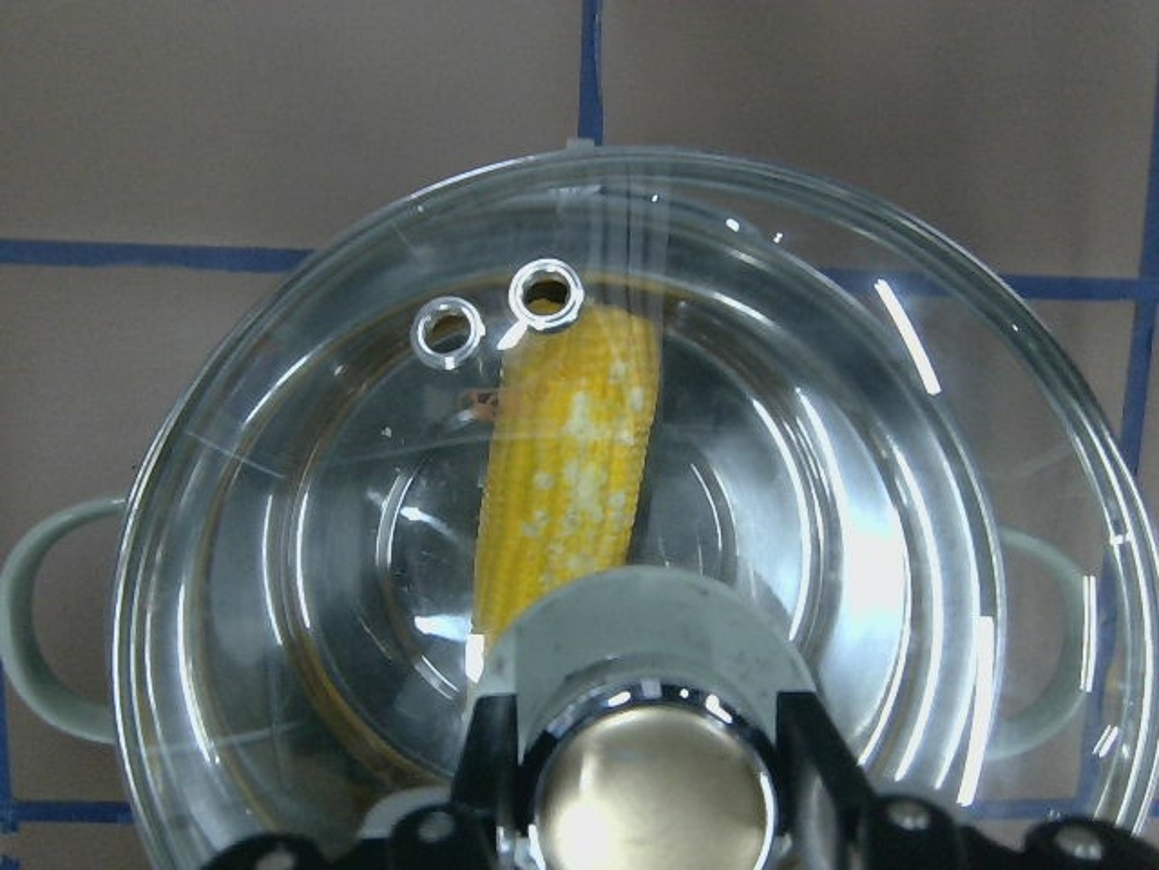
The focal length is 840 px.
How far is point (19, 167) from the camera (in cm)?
32.9
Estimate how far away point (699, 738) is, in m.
0.14
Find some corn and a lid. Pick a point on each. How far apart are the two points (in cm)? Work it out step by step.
Corn: at (569, 472), depth ≈ 25.8 cm
Lid: at (890, 472), depth ≈ 24.2 cm
Difference across the image ≈ 9.2 cm
Depth difference = 25.8 - 24.2 = 1.6 cm
Straight-line distance = sqrt(difference across the image^2 + depth difference^2) = sqrt(9.2^2 + 1.6^2) = 9.3 cm
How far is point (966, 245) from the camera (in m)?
0.35
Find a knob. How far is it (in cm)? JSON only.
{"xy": [652, 796], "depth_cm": 13.7}
